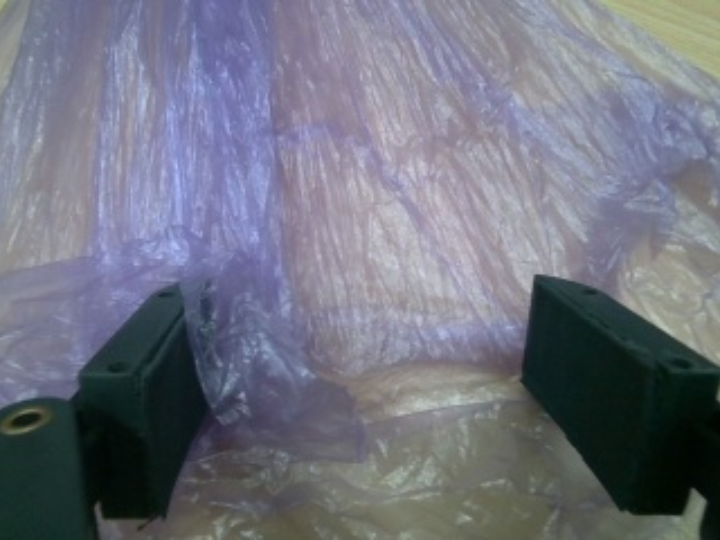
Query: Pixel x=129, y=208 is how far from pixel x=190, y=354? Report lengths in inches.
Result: 2
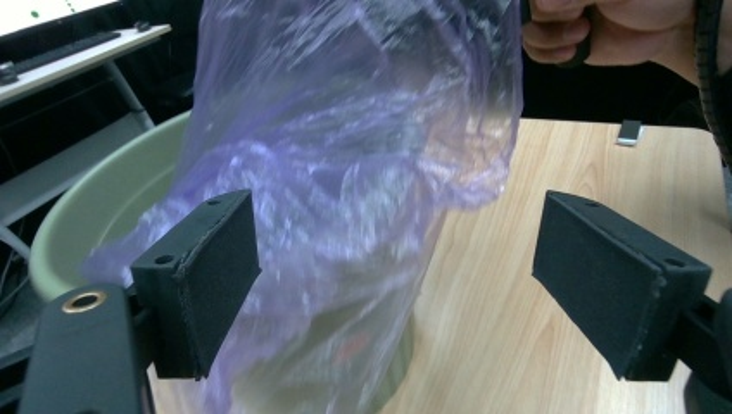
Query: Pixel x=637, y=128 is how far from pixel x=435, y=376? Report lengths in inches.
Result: 16
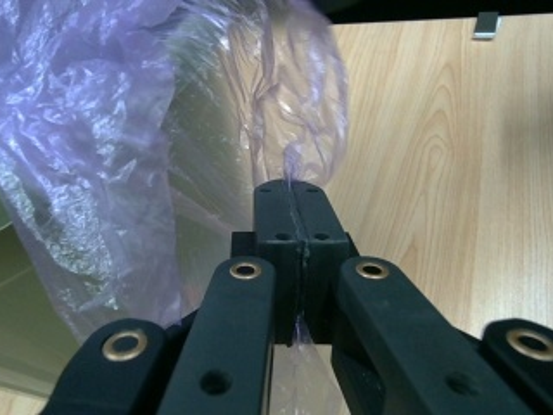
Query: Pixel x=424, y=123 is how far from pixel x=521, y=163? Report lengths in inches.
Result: 3
